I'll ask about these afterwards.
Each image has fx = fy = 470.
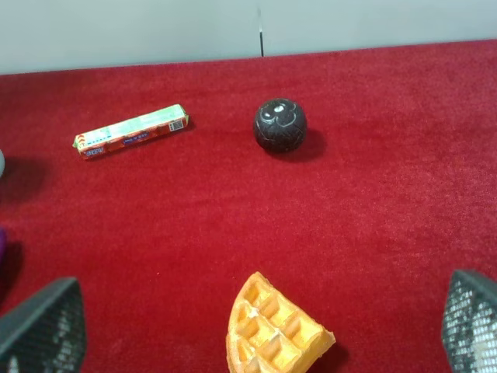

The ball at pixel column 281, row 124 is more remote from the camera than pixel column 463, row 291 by 38.9 centimeters.
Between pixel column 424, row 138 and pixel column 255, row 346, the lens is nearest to pixel column 255, row 346.
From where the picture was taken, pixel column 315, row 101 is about 58.7 centimeters away.
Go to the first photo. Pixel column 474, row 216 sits 45.6 centimeters from the camera.
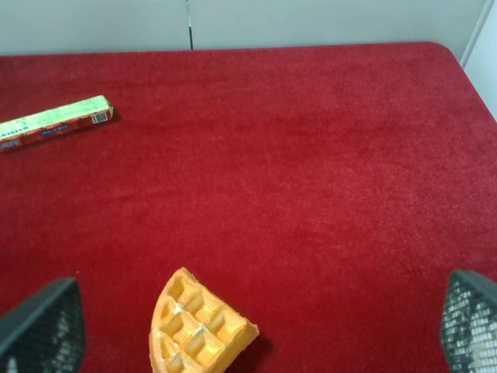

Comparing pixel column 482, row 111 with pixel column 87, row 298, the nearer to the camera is pixel column 87, row 298.
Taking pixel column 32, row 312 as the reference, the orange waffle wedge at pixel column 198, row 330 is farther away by 26.2 centimeters.
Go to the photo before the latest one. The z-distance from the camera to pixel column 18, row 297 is 43.6 centimeters.
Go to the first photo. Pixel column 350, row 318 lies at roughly 39.7 centimeters from the camera.
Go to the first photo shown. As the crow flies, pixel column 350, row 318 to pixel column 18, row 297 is 29.7 centimeters.
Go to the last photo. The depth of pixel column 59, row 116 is 53.3 centimeters.
